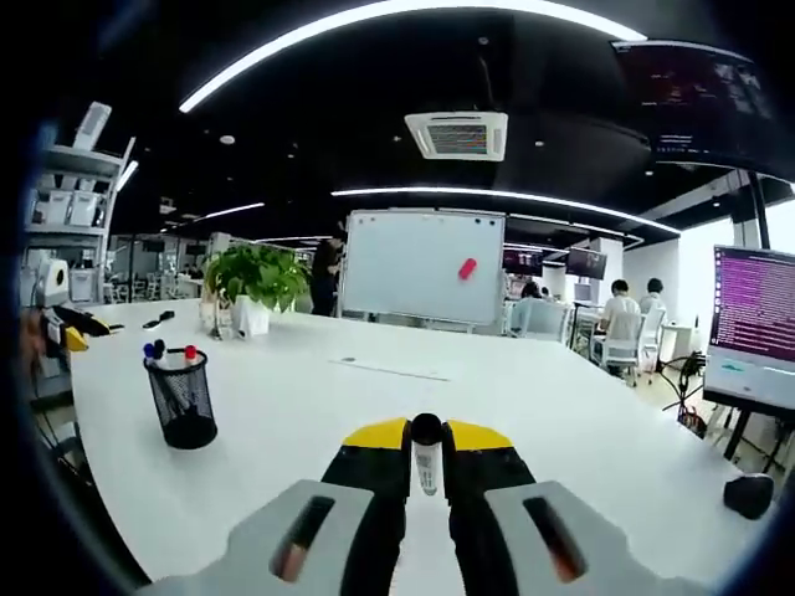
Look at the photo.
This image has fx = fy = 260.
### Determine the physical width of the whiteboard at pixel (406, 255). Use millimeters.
Somewhere near 595mm.

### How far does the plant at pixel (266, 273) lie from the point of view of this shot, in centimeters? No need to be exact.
Close to 68cm.

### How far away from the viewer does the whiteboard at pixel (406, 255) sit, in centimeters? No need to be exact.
Close to 145cm.

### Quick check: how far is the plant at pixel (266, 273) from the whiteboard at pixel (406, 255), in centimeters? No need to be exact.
roughly 88cm

